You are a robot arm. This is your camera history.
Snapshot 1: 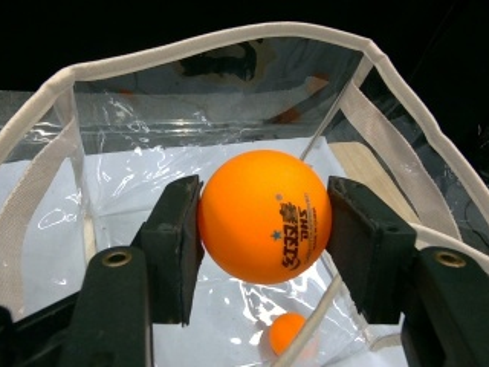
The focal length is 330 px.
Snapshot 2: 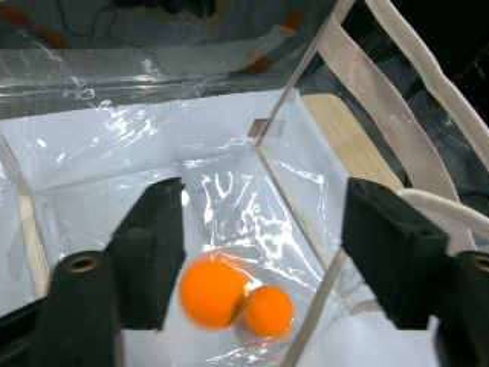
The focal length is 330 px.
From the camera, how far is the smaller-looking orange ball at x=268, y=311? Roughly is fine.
10 in
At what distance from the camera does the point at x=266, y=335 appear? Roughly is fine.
10 in
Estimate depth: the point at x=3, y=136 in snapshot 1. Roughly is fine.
6 in
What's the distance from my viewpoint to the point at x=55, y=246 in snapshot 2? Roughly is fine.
11 in
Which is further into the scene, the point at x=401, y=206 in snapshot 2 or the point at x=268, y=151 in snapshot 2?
the point at x=268, y=151 in snapshot 2
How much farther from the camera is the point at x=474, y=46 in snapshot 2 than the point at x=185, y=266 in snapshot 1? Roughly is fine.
53 in
